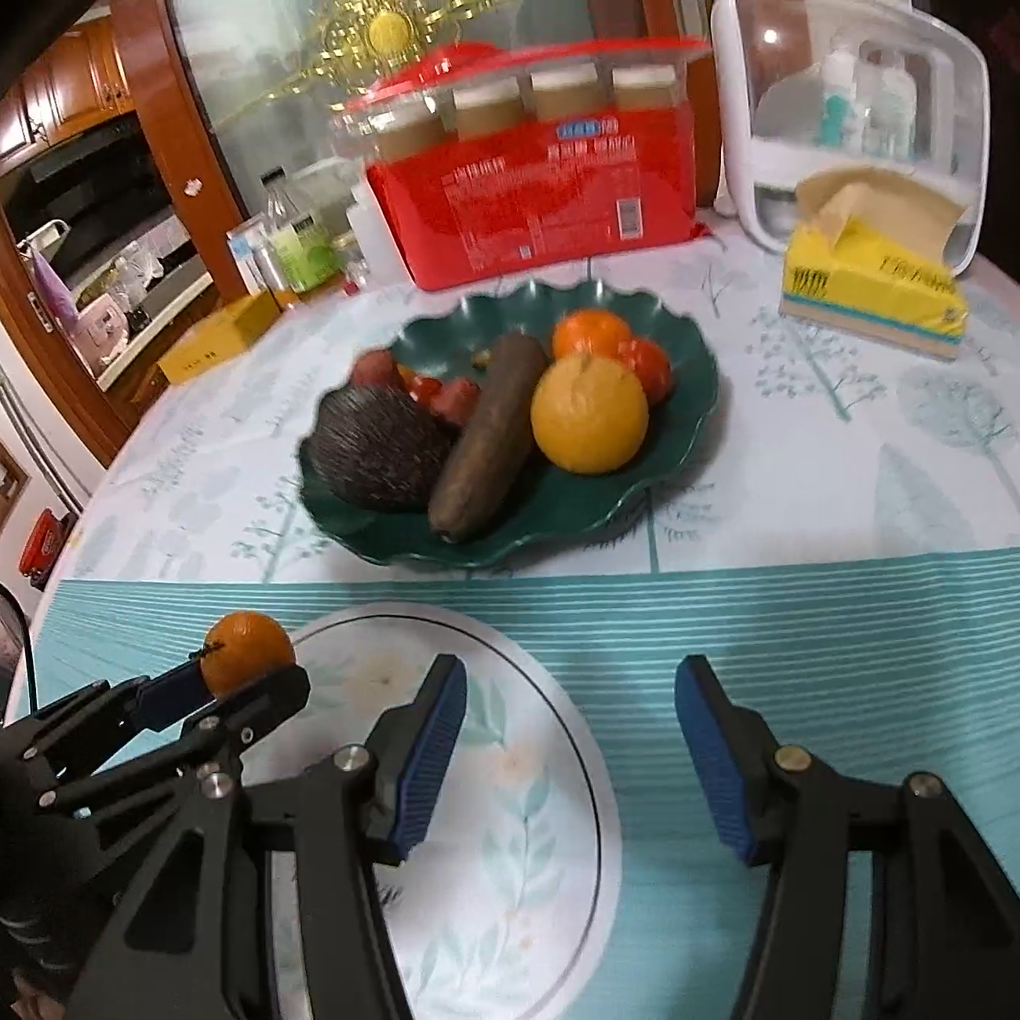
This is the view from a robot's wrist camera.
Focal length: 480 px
Give your best guess for how wide the yellow fruit located at [588, 412] is. Give it in millimetres.
50
Tell me which of the yellow tissue pack located at [866, 271] and the yellow fruit located at [588, 412] is more distant from the lens.
yellow tissue pack
What is the distance between the camera and the green plate located at [552, 504] in millimetres?
213
